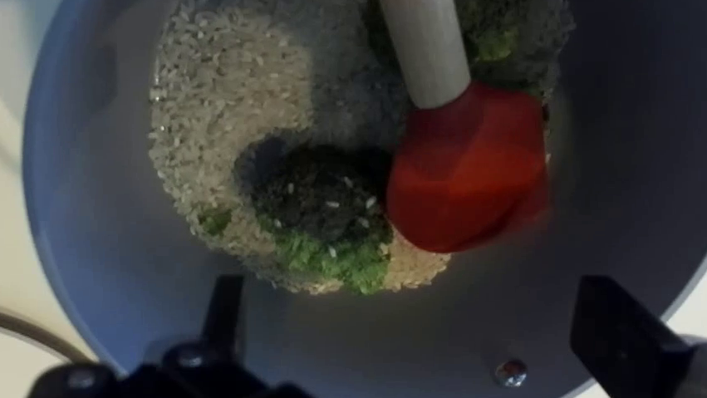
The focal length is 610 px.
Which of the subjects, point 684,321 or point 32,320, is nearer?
point 32,320

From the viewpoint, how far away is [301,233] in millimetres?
242

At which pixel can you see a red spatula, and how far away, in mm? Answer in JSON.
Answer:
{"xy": [463, 169], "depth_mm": 214}

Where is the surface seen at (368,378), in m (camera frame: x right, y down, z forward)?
(0.006, 0.076, 0.255)

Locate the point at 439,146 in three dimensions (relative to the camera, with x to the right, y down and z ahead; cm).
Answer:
(2.8, -1.7, 20.8)

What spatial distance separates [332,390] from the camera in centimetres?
24.4

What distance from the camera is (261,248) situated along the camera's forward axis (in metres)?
0.272

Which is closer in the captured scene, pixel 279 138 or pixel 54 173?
pixel 54 173

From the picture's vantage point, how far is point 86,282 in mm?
170

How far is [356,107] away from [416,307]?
0.098 m

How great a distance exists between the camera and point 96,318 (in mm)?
170

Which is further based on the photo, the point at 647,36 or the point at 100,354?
the point at 647,36

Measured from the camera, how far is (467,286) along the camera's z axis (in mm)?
286

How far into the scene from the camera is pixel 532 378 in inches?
9.41

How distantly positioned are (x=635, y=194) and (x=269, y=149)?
142 millimetres

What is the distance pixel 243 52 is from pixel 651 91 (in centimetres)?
14.7

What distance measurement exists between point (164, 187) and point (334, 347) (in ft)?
0.332

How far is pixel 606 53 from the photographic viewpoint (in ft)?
0.794
